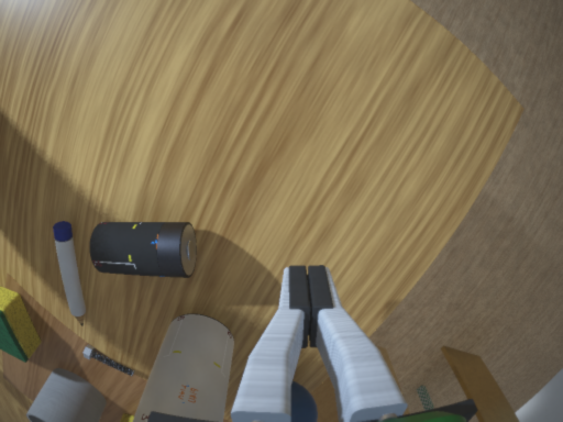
1. Checking: how far is the surface at (x=508, y=211) from my camera right now?
A: 45.9 inches
B: 29.0 inches
C: 18.3 inches
D: 72.7 inches
A: 45.9 inches
2. Can you tell if the mug @ (x=67, y=400) is closer to the camera than the marker @ (x=69, y=269)?
A: Yes
B: No
B: No
3. Please identify which of the surface at (x=533, y=341) and the battery @ (x=144, y=248) is nearest the camera.
A: the surface at (x=533, y=341)
B: the battery @ (x=144, y=248)
B: the battery @ (x=144, y=248)
4. Estimate how far from the lens the bolt @ (x=106, y=359) is.
A: 8.6 inches
B: 12.7 inches
C: 5.8 inches
A: 8.6 inches
5. The surface at (x=462, y=370) or the surface at (x=360, y=137): which one is nearer the camera?
A: the surface at (x=360, y=137)
B: the surface at (x=462, y=370)
A: the surface at (x=360, y=137)
6. What's the depth to the can @ (x=190, y=370)?
A: 9.2 inches
B: 3.6 inches
C: 5.8 inches
D: 14.7 inches
C: 5.8 inches
